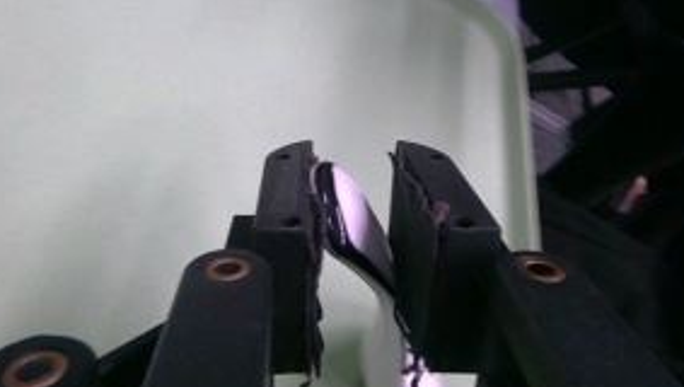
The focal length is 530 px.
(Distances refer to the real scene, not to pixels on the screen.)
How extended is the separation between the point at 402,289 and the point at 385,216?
0.393 ft

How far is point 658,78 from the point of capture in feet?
1.379

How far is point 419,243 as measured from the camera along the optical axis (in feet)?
0.286

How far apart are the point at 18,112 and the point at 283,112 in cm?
9.7

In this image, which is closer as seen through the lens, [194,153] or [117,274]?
[117,274]

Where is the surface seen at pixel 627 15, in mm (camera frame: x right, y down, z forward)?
(201, -126, 379)

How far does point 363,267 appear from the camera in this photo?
3.87 inches

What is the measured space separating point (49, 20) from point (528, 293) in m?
0.184

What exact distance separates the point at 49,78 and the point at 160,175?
0.163 ft

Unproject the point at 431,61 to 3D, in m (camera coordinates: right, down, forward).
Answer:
(0.047, -0.070, 0.281)

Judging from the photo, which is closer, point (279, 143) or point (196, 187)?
point (196, 187)

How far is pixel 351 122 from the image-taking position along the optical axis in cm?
23.1

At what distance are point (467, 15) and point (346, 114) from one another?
134 mm

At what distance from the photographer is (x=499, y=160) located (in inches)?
10.64

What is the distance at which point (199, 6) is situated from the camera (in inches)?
8.54

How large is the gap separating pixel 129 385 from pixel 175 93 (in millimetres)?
145

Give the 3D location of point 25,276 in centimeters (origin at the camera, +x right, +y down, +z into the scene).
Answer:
(-8.8, 2.3, 14.0)

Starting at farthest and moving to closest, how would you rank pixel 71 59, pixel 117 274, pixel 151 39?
pixel 151 39, pixel 71 59, pixel 117 274

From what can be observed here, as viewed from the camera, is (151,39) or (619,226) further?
(619,226)

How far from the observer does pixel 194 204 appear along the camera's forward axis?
176 mm

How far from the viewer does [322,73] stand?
23.6cm

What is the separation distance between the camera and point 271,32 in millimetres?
232

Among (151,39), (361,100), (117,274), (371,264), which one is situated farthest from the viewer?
(361,100)
